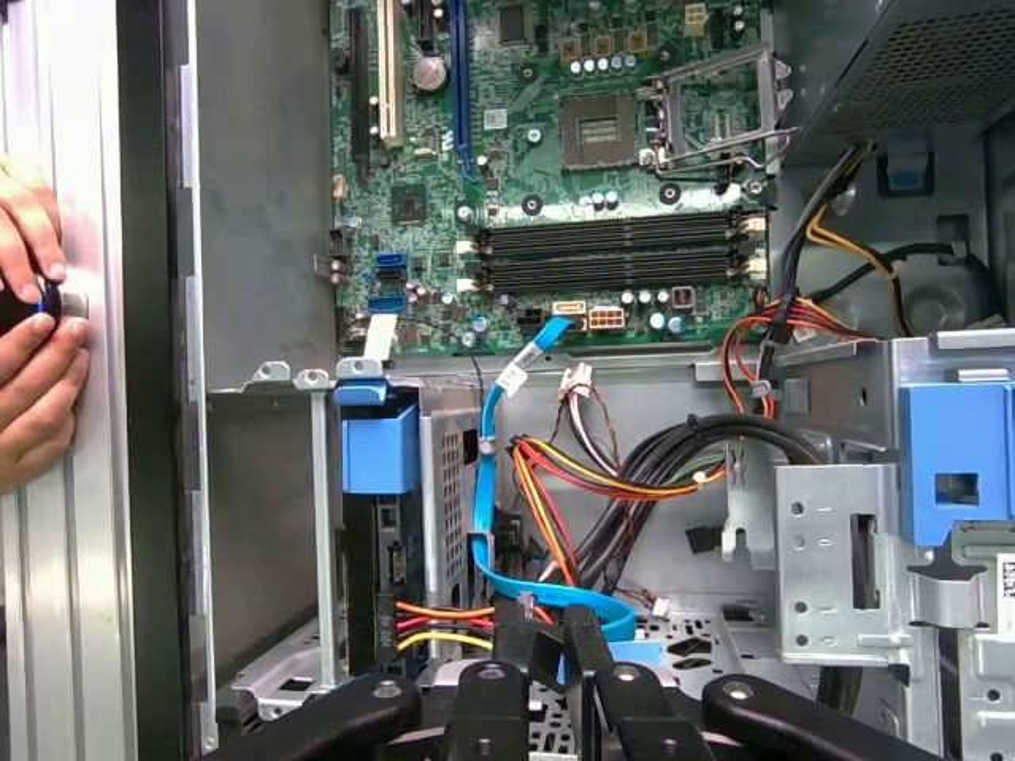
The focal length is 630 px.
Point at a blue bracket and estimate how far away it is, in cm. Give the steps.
Location: (957, 424)
Endpoints: (957, 384), (957, 520)
Apparent size = 520 - 384 = 136 px
Physical size: about 3.8 cm
Depth = focal length * physical size / apparent size = 630 * 3.8 / 136 = 17.6 cm
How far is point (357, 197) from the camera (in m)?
0.371
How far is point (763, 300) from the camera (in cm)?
31.7
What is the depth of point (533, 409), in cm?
36.1
